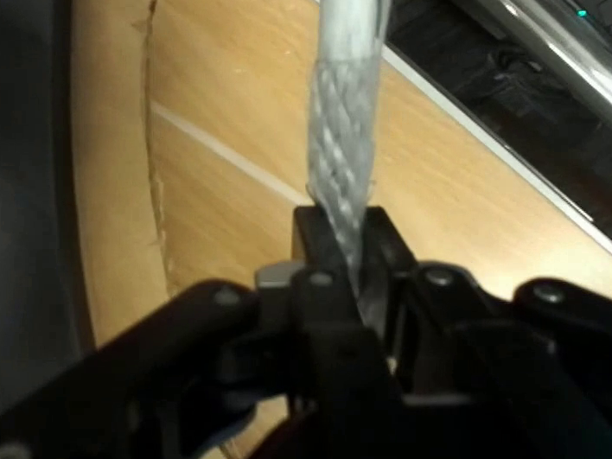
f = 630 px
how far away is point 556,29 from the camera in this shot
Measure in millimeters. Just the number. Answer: 256
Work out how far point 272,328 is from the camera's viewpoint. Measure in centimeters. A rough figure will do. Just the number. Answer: 12
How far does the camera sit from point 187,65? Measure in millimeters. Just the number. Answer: 217
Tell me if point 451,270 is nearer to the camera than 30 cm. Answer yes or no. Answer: Yes
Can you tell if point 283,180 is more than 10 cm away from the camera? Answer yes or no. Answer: Yes
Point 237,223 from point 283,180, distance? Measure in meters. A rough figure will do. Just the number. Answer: 0.02
